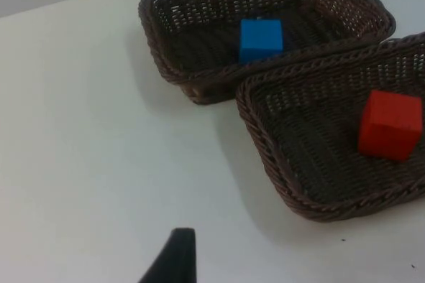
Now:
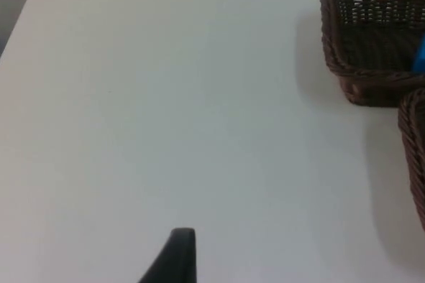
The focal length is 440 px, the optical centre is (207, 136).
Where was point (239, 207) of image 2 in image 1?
[117, 242]
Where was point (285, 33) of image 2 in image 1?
[117, 53]
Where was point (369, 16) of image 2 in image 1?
[190, 19]
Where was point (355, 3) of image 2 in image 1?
[173, 10]
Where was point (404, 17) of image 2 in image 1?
[220, 13]
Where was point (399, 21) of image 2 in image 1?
[217, 18]
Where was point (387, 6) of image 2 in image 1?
[203, 7]
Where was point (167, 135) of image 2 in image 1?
[19, 193]
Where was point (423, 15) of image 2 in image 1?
[236, 7]
